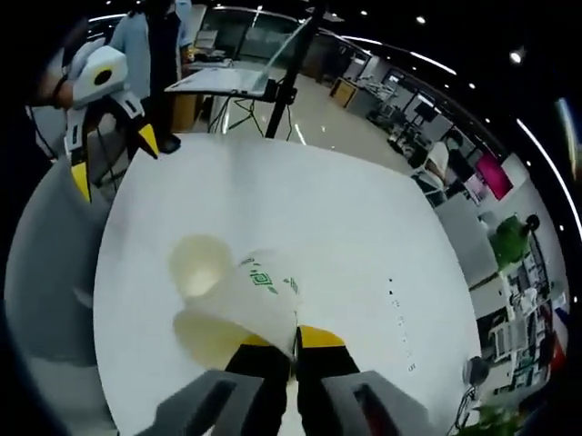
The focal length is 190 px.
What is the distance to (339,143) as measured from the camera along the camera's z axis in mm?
2337

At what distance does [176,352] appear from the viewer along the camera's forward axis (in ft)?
0.636

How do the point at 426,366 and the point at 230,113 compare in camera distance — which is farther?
the point at 230,113

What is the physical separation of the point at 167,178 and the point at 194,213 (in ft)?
0.398

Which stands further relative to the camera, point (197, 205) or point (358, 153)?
point (358, 153)

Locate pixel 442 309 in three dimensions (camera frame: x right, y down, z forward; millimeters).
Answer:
(475, 241, 429)

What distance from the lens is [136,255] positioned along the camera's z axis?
238 millimetres

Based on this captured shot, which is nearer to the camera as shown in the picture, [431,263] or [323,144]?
[431,263]

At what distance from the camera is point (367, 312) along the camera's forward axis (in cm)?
33.8

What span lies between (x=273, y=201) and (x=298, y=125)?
2.279 metres

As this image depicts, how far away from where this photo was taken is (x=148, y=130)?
18.5 cm

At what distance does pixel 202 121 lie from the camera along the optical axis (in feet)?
5.277

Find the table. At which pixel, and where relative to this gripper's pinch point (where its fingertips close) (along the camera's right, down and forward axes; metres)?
(317,227), offset (0.044, -0.067, 0.280)

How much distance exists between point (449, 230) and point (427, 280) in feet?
1.440

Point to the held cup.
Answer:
(244, 305)

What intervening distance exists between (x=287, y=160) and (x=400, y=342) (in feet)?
1.799

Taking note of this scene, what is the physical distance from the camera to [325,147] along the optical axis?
2.113 meters

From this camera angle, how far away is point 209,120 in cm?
160.3

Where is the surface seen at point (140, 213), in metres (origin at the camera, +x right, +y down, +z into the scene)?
(-0.286, -0.036, 0.276)
